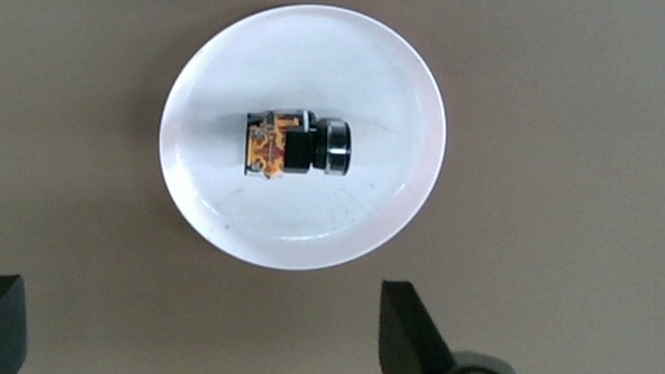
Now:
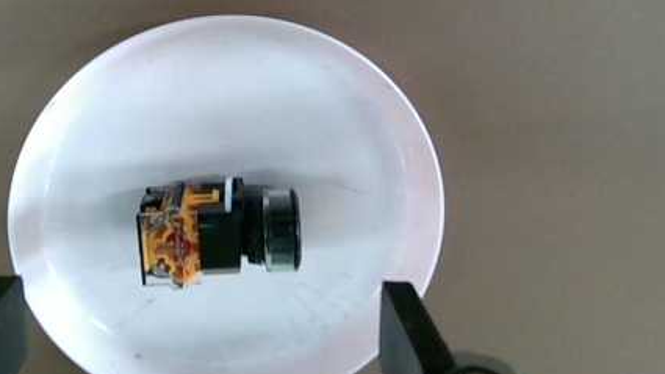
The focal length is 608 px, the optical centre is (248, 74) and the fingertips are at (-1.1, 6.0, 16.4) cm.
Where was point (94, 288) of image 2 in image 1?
[204, 178]
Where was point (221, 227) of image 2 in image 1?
[300, 141]
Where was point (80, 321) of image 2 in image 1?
[194, 199]
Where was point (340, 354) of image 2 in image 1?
[362, 238]
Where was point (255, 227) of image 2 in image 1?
[321, 145]
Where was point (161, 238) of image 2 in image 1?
[260, 145]
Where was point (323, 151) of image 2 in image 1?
[367, 99]
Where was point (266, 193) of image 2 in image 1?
[330, 123]
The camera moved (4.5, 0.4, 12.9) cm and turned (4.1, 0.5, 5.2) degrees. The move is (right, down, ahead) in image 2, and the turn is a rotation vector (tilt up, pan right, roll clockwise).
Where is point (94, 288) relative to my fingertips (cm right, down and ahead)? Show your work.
Same point in image 1: (204, 178)
Lens distortion: small
Without the rotation = (204, 178) rotated by (-4.1, -0.5, -5.2) degrees = (210, 227)
Disparity in x = 210 - 94 = 116 px
Pixels from centre = 210 - 248 = -38 px
Depth = (focal length · move right - pixels from centre · move ahead) / disparity = (608 · 4.5 - (-38) · 12.9) / 116 = (2736 - (-490.2)) / 116 = 3226.2 / 116 = 27.8 cm
Right of the camera = (x - centre x) · depth / focal length = (94 - 248) · 27.8 / 608 = -7.0 cm
Down from the camera = (y - centre y) · depth / focal length = (288 - 74) · 27.8 / 608 = 9.8 cm
From the fingertips = (right, down, depth) - fingertips = (-7.0, 9.8, 27.8) - (-1.1, 6.0, 16.4) = (-5.9, 3.8, 11.4) cm
Between the fingers? no
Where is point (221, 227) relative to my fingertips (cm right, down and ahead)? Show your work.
Same point in image 1: (300, 141)
Lens distortion: small
Without the rotation = (300, 141) rotated by (-4.1, -0.5, -5.2) degrees = (303, 181)
Disparity in x = 303 - 221 = 82 px
Pixels from centre = 303 - 248 = 55 px
Depth = (focal length · move right - pixels from centre · move ahead) / disparity = (608 · 4.5 - 55 · 12.9) / 82 = (2736 - 709.5) / 82 = 2026.5 / 82 = 24.7 cm
Right of the camera = (x - centre x) · depth / focal length = (221 - 248) · 24.7 / 608 = -1.1 cm
Down from the camera = (y - centre y) · depth / focal length = (227 - 74) · 24.7 / 608 = 6.2 cm
From the fingertips = (right, down, depth) - fingertips = (-1.1, 6.2, 24.7) - (-1.1, 6.0, 16.4) = (0.0, 0.2, 8.3) cm
Between the fingers? no
